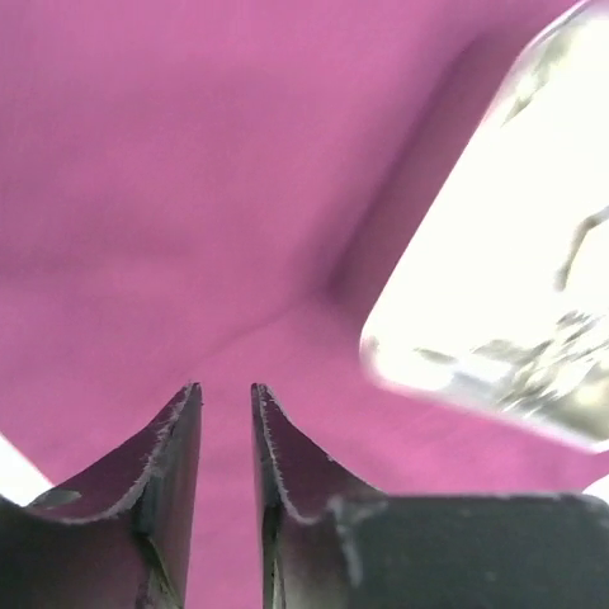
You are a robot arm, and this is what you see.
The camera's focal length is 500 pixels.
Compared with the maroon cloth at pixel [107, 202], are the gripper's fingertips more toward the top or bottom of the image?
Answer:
bottom
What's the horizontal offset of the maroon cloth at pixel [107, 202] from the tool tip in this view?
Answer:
0.046 m left
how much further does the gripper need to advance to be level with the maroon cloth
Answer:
~0.072 m
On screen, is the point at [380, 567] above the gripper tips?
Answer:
no
